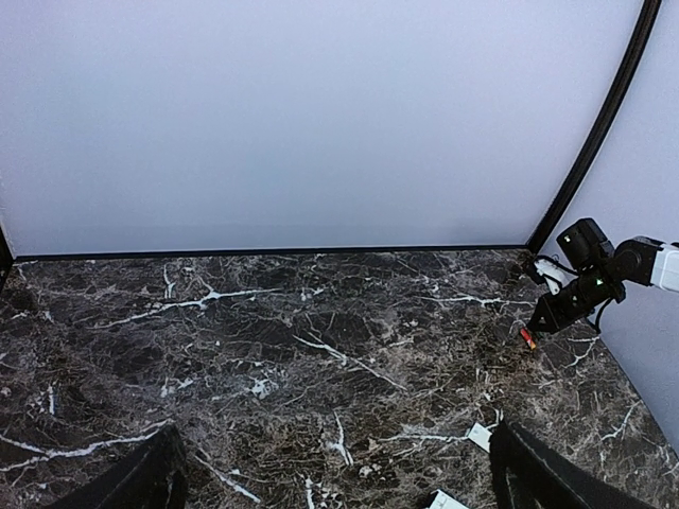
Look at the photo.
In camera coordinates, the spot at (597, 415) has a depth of 0.47 m.
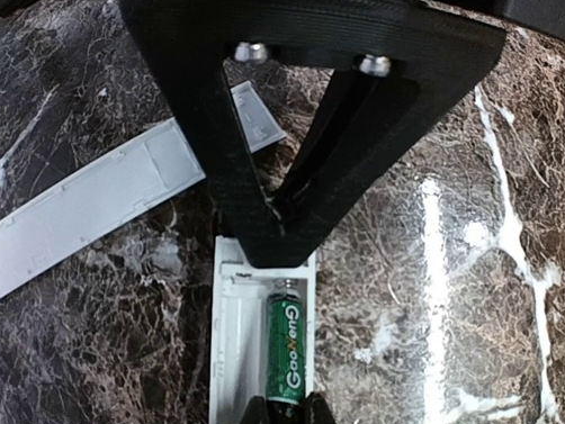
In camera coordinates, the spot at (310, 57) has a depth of 0.06 m.
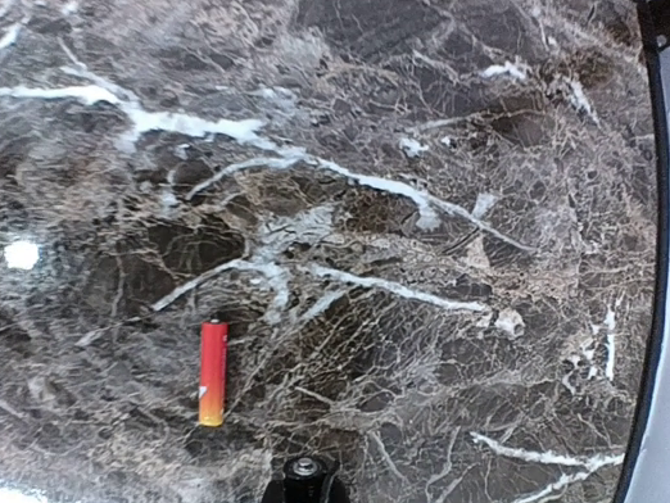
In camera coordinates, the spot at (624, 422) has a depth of 0.21 m.
